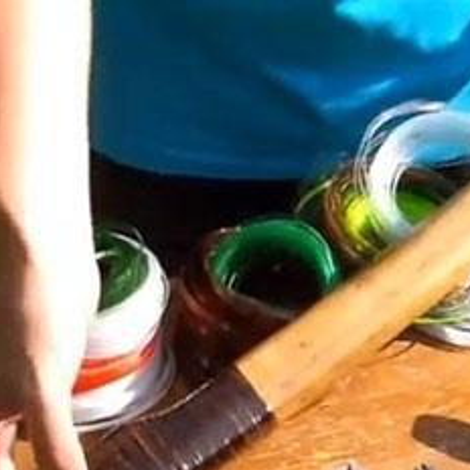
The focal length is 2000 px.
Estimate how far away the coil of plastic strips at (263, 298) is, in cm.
132.7
